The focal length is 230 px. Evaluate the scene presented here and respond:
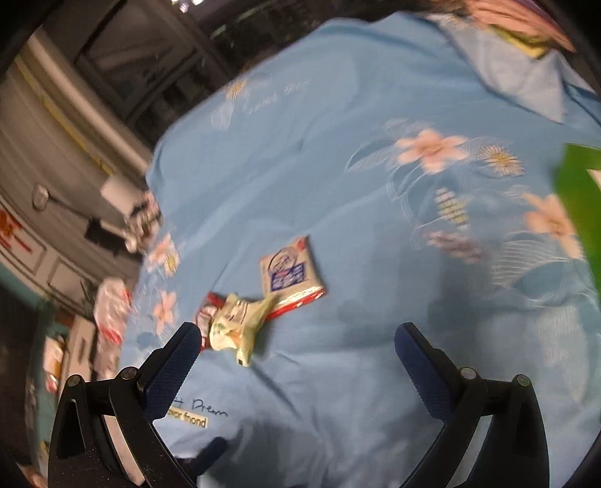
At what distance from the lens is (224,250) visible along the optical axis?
36.2cm

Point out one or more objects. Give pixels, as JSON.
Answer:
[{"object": "green box", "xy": [579, 195]}]

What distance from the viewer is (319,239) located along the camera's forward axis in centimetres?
27.6

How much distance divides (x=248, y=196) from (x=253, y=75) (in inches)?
12.79

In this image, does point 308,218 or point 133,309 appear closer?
point 308,218

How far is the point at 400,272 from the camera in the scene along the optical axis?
20.2 centimetres

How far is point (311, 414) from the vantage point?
0.168 m

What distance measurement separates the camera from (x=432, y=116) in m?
0.292

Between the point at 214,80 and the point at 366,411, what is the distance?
1266 mm

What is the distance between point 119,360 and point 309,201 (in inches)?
20.71

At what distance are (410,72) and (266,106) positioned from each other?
32.6 centimetres

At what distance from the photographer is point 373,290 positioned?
0.208m

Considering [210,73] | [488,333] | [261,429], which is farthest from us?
[210,73]

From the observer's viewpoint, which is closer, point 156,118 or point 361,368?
point 361,368

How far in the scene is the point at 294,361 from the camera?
0.206 metres

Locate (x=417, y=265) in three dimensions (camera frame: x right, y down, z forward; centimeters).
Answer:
(11.1, 0.8, 19.7)

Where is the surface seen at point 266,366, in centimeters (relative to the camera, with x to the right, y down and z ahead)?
(-3.4, 11.2, 21.8)

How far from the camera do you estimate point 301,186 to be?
0.354 meters
